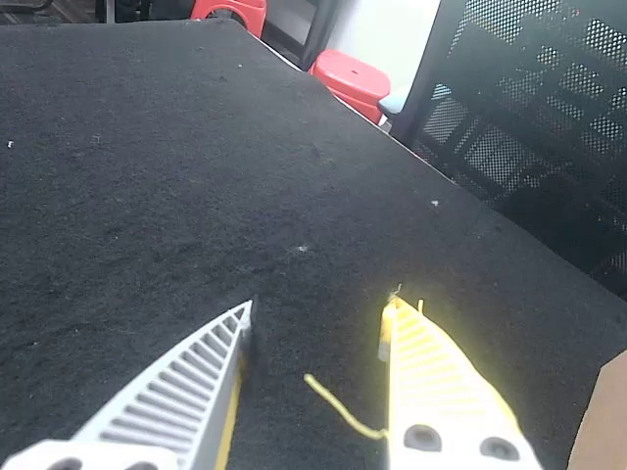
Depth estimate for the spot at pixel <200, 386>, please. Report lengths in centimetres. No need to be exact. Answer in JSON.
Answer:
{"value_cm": 9}
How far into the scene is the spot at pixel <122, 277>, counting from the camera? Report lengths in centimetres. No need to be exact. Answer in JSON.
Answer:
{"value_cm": 23}
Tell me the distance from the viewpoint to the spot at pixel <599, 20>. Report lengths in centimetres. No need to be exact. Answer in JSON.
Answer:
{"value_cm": 43}
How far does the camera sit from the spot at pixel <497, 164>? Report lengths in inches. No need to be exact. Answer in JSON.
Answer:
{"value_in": 22}
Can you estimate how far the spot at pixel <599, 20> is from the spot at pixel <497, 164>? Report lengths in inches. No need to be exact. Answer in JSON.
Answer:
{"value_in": 7}
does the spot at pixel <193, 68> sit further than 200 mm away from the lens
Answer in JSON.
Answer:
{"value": true}
